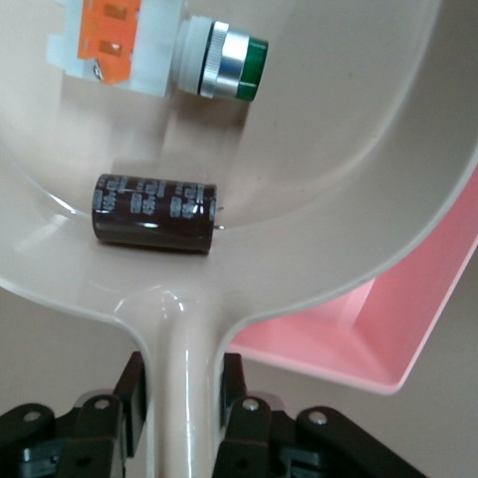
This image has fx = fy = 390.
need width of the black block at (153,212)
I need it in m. I'd say 0.030 m.
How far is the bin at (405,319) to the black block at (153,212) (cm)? Best guess: 31.9 cm.
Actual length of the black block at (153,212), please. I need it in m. 0.052 m or so.
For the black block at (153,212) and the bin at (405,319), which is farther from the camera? The bin lies farther out.
